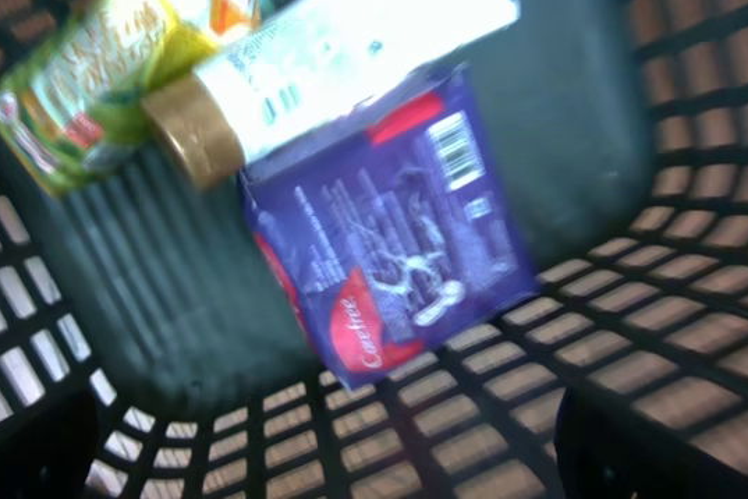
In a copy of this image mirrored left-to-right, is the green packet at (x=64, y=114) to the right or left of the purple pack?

right

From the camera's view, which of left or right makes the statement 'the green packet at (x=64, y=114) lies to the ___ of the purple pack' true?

left

